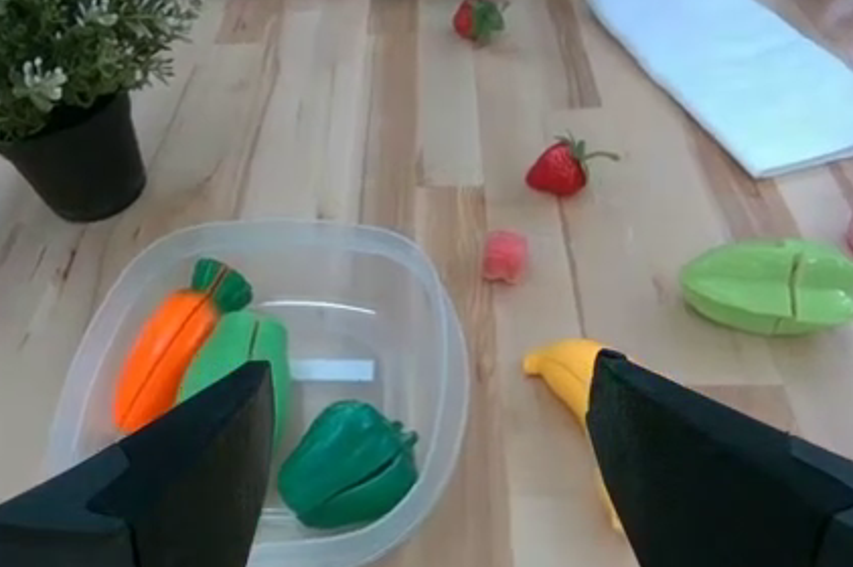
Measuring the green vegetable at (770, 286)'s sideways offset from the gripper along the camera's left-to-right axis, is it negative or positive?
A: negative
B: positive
B
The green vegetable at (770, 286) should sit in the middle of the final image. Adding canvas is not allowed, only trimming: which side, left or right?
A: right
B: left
B
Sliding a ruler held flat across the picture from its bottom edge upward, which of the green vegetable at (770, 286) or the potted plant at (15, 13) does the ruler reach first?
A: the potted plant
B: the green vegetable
B
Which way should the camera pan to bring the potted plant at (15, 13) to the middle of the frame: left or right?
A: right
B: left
B
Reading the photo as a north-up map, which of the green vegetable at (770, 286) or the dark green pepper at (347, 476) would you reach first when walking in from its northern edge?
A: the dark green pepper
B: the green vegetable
B
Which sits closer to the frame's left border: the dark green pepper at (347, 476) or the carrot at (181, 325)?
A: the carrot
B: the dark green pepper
A
